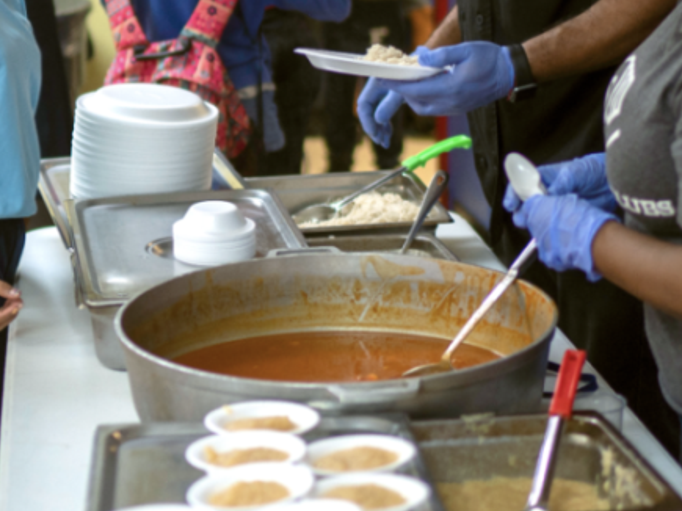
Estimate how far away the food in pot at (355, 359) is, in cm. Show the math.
Edges: (173, 357), (498, 355)
Real size parallel to the image plane ~ 34.5 cm
Size in the image = sqrt((498 - 173)**2 + (357 - 355)**2) = 325 px
Focal length ~ 1530 px
Distance = focal length * real size / size in the image = 1530 * 34.5 / 325 = 162.4 cm
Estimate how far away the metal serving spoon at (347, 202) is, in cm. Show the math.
Edges: (301, 228), (469, 135)
Real size parallel to the image plane ~ 27.8 cm
Size in the image = sqrt((469 - 301)**2 + (228 - 135)**2) = 192 px
Distance = focal length * real size / size in the image = 1530 * 27.8 / 192 = 221.5 cm
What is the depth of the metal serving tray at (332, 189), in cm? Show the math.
Edges: (248, 180), (450, 218)
Real size parallel to the image plane ~ 31.1 cm
Size in the image = sqrt((450 - 248)**2 + (218 - 180)**2) = 206 px
Distance = focal length * real size / size in the image = 1530 * 31.1 / 206 = 231.0 cm
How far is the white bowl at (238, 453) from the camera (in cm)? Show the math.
Edges: (185, 457), (305, 442)
Real size parallel to the image plane ~ 9.7 cm
Size in the image = sqrt((305 - 185)**2 + (457 - 442)**2) = 121 px
Distance = focal length * real size / size in the image = 1530 * 9.7 / 121 = 122.7 cm
